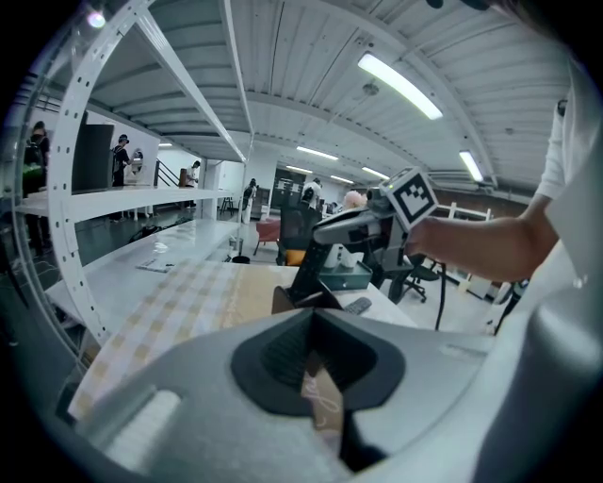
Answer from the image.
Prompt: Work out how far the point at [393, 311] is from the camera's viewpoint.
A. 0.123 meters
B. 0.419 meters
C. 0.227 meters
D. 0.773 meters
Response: B

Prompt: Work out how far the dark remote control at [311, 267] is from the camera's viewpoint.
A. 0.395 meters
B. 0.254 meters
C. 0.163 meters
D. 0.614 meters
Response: B

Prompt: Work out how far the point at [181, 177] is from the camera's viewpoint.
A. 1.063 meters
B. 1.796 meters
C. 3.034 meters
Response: C

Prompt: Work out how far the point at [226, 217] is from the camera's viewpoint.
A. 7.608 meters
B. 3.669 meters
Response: B

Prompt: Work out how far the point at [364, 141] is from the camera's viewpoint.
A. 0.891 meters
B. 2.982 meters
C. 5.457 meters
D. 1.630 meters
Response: B

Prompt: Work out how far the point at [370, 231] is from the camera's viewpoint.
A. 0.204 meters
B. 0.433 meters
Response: A

